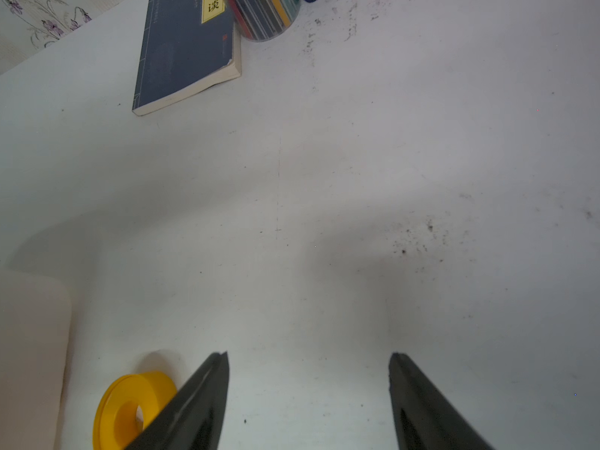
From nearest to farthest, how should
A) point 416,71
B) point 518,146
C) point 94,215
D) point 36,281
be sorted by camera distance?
1. point 518,146
2. point 416,71
3. point 36,281
4. point 94,215

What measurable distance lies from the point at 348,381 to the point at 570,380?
10.6cm

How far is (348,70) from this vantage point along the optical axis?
21.0 centimetres

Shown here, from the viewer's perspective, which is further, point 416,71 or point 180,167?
point 180,167

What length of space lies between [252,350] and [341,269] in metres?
0.079

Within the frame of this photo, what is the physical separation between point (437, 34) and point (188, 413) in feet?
0.859

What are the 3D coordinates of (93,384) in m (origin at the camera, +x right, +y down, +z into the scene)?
(-0.166, 0.120, 0.204)

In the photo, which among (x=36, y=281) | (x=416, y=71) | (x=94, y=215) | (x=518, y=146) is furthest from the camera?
(x=94, y=215)

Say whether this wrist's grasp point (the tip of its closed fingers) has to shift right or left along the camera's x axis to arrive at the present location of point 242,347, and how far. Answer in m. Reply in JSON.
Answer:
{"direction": "left", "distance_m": 0.041}

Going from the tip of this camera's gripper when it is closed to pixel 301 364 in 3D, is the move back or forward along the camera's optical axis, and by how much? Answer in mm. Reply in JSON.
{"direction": "forward", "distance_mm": 64}

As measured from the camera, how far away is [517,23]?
0.576 feet

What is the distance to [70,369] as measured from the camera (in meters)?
0.216

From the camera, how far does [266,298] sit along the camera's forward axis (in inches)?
7.01

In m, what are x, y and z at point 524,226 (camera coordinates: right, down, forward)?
(0.127, 0.001, 0.142)

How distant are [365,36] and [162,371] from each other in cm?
29.7

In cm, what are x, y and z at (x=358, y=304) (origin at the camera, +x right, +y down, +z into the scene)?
(3.7, 4.6, 15.8)

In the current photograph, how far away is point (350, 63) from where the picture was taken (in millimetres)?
211

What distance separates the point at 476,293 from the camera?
0.141 m

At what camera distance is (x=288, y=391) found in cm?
15.7

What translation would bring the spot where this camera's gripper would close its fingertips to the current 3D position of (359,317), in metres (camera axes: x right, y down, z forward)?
(0.035, 0.003, 0.061)

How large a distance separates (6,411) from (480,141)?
36.4 cm

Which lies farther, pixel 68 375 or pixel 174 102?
pixel 174 102

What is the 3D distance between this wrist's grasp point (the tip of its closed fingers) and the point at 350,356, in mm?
68

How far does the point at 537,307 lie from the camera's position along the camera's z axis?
130 millimetres

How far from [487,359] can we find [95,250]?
320 millimetres

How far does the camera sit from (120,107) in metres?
0.298
